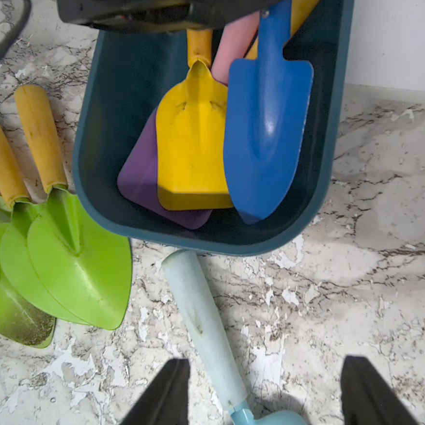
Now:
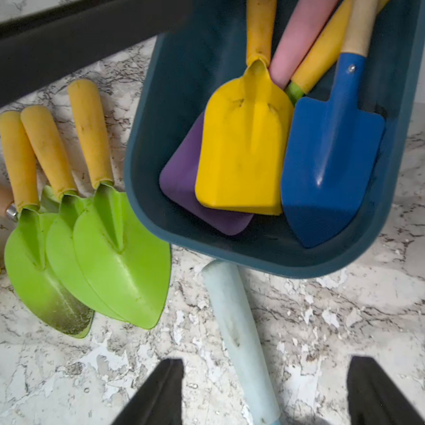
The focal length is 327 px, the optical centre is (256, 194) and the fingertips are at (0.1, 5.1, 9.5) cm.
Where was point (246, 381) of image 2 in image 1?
[211, 367]
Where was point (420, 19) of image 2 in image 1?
out of view
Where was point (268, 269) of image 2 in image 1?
[222, 251]
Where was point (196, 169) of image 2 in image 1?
[156, 174]
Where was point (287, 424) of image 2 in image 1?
[255, 404]
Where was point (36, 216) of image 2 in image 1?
out of view
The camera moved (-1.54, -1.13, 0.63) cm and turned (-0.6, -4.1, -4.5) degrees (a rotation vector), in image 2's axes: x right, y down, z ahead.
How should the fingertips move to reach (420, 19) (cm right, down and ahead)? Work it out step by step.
In image 1: out of view, so can't triangulate
Depth by eye ≈ 17.2 cm
Right of the camera ≈ 8.7 cm
Down from the camera ≈ -8.6 cm
From the fingertips = (right, down, depth) − fingertips = (8.7, -8.6, 17.2) − (0.1, 5.1, 9.5) = (8.6, -13.7, 7.7) cm
If I closed now, would that point be between the fingertips? no
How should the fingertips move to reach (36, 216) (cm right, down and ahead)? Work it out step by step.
In image 1: out of view, so can't triangulate
Depth by eye ≈ 27.9 cm
Right of the camera ≈ -18.8 cm
Down from the camera ≈ 1.7 cm
From the fingertips = (right, down, depth) − fingertips = (-18.8, 1.7, 27.9) − (0.1, 5.1, 9.5) = (-18.9, -3.4, 18.4) cm
If I closed now, would that point be between the fingertips? no
